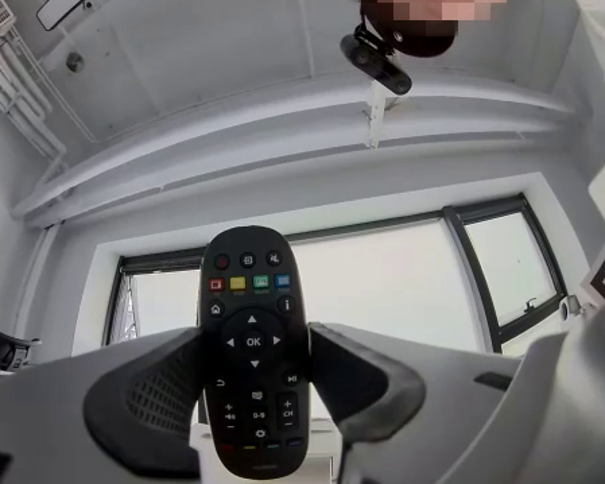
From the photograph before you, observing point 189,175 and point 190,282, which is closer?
point 189,175

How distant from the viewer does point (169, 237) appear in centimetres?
114.9

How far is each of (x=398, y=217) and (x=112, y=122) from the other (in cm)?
295.6

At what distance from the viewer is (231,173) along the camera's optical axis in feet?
3.594

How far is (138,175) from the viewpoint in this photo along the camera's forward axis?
883mm

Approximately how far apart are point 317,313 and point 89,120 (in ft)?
9.930

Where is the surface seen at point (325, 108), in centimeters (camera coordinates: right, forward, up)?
(13.7, 89.8, 64.5)

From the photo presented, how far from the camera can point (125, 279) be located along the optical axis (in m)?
1.276

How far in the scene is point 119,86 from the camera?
45.76 inches

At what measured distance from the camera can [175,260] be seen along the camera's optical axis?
1.301 metres

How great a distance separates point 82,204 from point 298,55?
86.45 inches

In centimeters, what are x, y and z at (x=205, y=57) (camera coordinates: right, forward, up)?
(-77.7, 127.1, 167.0)

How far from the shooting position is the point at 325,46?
1420 mm

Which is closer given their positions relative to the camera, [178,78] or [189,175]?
[189,175]

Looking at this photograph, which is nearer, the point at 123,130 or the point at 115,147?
the point at 115,147

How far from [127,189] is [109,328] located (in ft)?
3.608

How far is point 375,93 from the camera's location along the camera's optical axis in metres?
0.753
